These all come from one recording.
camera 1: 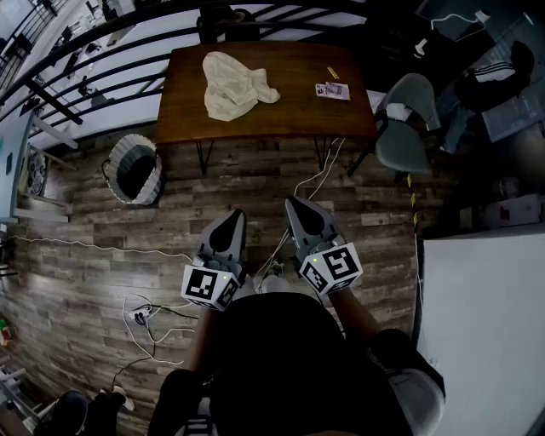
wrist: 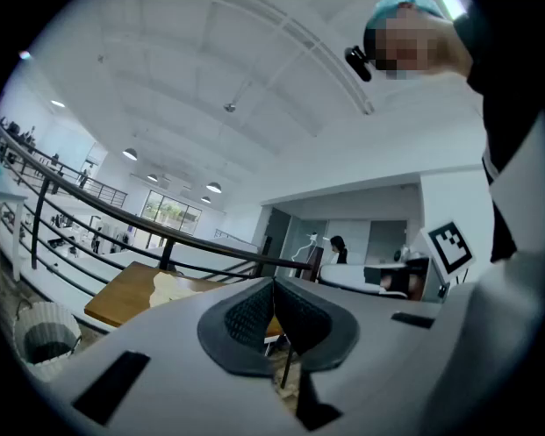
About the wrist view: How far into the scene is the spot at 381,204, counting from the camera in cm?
approx. 267 cm
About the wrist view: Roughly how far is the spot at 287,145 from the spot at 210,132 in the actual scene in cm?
approx. 233 cm
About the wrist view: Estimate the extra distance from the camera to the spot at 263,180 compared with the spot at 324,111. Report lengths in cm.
approx. 193 cm
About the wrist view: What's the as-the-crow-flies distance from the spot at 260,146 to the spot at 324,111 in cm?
approx. 203 cm
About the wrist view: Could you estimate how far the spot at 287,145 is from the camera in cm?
approx. 321 cm
